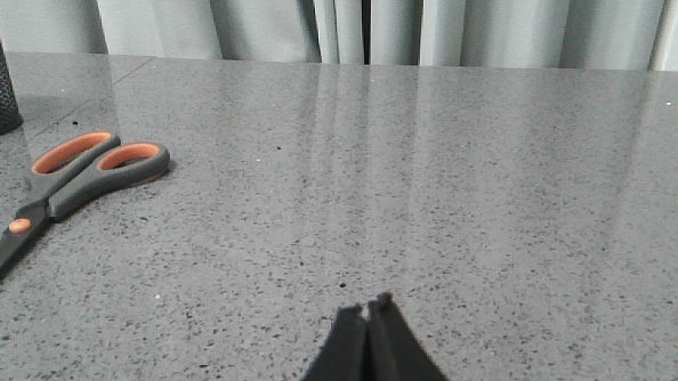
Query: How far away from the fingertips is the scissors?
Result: around 28.6 centimeters
